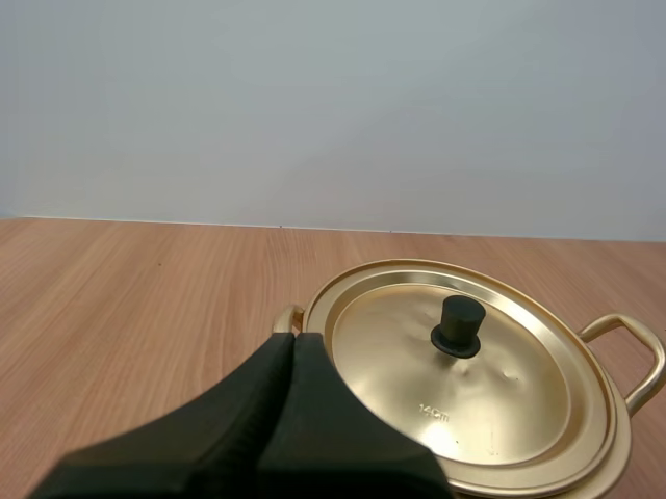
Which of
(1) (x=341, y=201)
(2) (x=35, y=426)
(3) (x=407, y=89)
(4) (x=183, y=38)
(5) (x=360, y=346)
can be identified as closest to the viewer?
(5) (x=360, y=346)

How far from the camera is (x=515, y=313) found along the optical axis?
261 mm

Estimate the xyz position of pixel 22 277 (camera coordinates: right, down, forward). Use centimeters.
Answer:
(-28.7, 2.6, 36.2)

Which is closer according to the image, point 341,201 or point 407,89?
point 407,89

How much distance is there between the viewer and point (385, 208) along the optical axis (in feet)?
1.635

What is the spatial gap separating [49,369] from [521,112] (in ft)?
1.632

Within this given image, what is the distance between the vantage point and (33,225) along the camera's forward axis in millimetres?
442

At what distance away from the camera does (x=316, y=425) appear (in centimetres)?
6.5

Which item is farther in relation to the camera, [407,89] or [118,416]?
[407,89]

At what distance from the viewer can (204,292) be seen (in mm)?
366

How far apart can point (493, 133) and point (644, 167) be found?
0.680 ft

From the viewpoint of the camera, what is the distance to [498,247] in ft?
1.620

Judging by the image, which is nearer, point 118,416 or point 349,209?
point 118,416

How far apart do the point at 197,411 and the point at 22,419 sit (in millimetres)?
250

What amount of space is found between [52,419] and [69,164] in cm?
30.6

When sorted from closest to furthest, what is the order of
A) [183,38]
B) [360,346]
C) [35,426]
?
[360,346] < [35,426] < [183,38]

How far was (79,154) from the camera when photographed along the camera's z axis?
0.437 m

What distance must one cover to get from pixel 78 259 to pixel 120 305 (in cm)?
9.6

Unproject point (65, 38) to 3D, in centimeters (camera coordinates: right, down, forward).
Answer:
(-26.0, -19.8, 37.9)

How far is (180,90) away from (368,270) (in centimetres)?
28.9

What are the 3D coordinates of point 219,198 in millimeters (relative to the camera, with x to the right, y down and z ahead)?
(-143, -60, 476)

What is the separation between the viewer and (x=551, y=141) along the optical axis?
18.43 inches

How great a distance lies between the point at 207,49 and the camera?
392 mm
